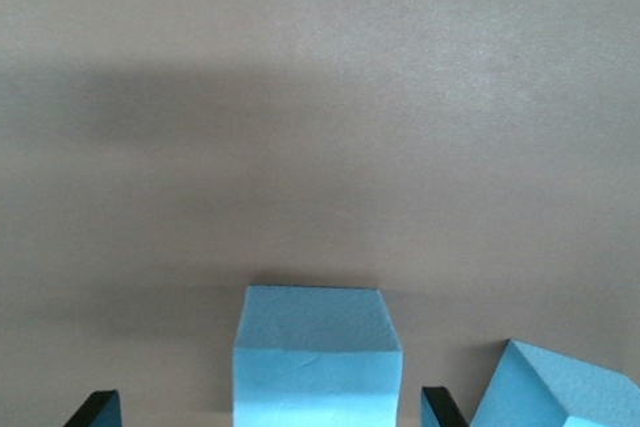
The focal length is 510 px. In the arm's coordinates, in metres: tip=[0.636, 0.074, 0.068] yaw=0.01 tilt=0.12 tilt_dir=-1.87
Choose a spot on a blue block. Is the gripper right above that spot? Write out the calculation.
Blue block: at (315, 407)
Spot straight below the gripper: (274, 373)
Gap right in the image ≈ 0.015 m
Gap up in the image ≈ -0.013 m
Image right, in the arm's axes = (cos(yaw), sin(yaw)) = (cos(0.01), sin(0.01)) = (1.000, 0.010)
Image up, in the arm's axes = (-sin(yaw), cos(yaw)) = (-0.010, 1.000)
Move = gap right × image right + gap up × image up = 0.015 × (1.000, 0.010) + (-0.013) × (-0.010, 1.000) = (0.015, -0.013) m
Goal = tip + move = (0.636, 0.074) + (0.015, -0.013) = (0.651, 0.061) m
Distance to move = √(0.015² + (-0.013)²) = 0.01985 m
Lined up (within 0.02 m)? 0.01985 < 0.02, so yes
